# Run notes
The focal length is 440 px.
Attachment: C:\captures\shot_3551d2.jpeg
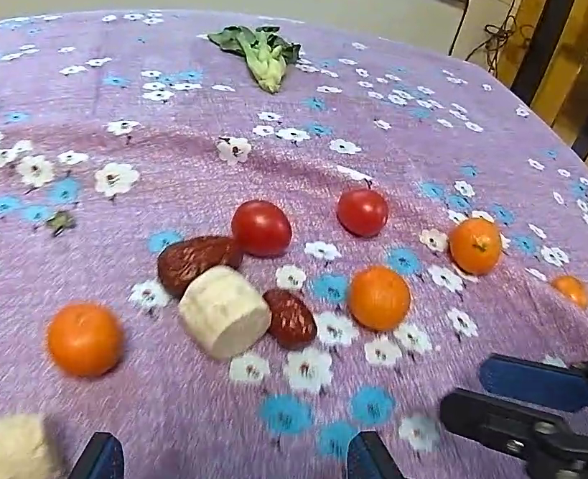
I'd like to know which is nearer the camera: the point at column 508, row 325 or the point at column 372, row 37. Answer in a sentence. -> Measured from the camera, the closer of the point at column 508, row 325 and the point at column 372, row 37 is the point at column 508, row 325.
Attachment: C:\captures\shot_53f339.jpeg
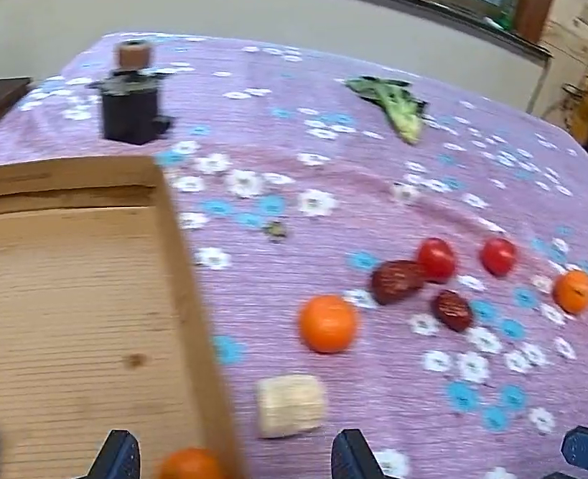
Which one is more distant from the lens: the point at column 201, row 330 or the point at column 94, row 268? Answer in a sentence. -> Comparing the point at column 201, row 330 with the point at column 94, row 268, the object at greater depth is the point at column 94, row 268.
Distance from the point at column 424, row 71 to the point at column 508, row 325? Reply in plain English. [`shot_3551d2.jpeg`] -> Straight-line distance, the point at column 508, row 325 to the point at column 424, row 71: 19.2 inches.
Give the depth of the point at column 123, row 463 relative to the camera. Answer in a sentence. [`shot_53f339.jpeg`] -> The distance from the camera to the point at column 123, row 463 comes out to 3.7 inches.
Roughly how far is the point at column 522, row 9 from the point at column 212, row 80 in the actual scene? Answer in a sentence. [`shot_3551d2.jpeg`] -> The direct distance between the point at column 522, row 9 and the point at column 212, row 80 works out to 56.4 inches.
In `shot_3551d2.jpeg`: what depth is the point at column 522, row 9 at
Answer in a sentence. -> The distance from the camera to the point at column 522, row 9 is 50.6 inches.
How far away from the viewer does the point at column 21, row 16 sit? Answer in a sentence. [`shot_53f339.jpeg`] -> Relative to the camera, the point at column 21, row 16 sits at a depth of 43.6 inches.
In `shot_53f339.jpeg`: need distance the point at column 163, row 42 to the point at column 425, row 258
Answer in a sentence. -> A straight line from the point at column 163, row 42 to the point at column 425, row 258 would be 22.0 inches long.
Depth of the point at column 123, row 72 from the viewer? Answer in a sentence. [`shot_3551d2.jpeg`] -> The point at column 123, row 72 has a depth from the camera of 16.1 inches.
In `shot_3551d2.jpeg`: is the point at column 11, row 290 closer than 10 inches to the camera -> Yes.
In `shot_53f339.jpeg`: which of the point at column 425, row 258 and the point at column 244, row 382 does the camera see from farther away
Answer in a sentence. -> Looking at the point at column 425, row 258 and the point at column 244, row 382, the one further back is the point at column 425, row 258.
